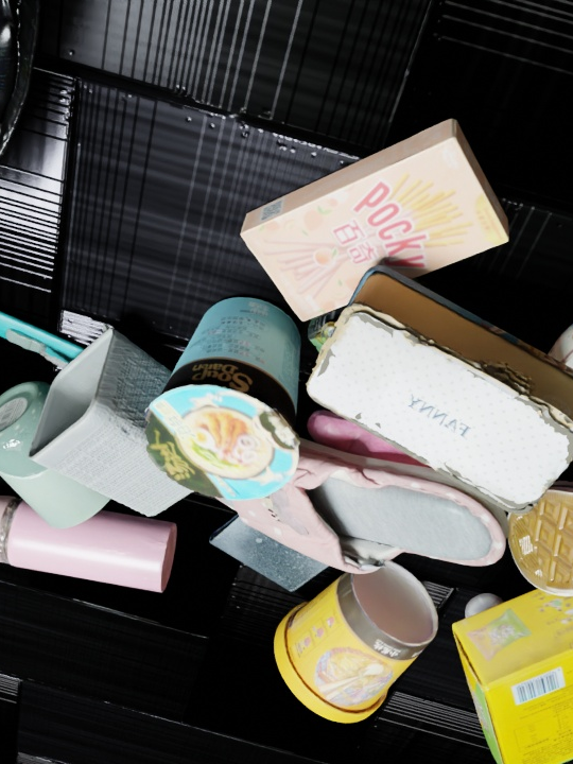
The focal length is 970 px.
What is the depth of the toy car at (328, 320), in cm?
68.4
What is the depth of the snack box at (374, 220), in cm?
64.3
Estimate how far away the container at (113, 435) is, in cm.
74.5
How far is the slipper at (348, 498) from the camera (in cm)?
73.8
